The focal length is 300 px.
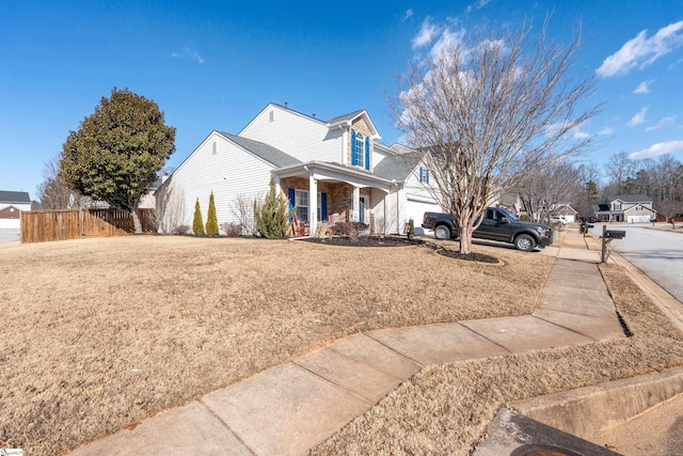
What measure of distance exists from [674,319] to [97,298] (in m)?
8.53

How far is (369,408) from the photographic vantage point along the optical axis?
218 cm

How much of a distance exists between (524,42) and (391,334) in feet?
26.7

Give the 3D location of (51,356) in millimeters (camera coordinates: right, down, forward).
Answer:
(-2690, 1189, 2816)

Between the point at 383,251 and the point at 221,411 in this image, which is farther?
the point at 383,251

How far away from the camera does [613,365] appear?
2908 mm

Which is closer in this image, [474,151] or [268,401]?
[268,401]

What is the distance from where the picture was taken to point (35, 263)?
7148mm

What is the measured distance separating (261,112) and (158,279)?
1563cm

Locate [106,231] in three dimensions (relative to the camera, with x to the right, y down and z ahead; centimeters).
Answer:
(-1344, 18, 1733)

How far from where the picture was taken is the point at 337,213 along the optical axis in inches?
656

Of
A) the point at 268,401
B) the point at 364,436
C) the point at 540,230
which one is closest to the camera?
the point at 364,436

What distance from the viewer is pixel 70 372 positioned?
2566 millimetres

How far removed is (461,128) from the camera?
8.17 meters

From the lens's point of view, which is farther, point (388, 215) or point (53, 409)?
point (388, 215)

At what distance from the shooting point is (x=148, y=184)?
17.9 m

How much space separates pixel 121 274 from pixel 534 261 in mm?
10772

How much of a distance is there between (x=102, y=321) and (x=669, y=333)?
6941mm

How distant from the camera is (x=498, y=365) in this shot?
9.34ft

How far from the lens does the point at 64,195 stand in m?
24.0

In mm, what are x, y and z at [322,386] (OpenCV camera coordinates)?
(-152, 1287, 2473)

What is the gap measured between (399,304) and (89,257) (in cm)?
794

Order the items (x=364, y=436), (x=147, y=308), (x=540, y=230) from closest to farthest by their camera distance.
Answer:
(x=364, y=436), (x=147, y=308), (x=540, y=230)
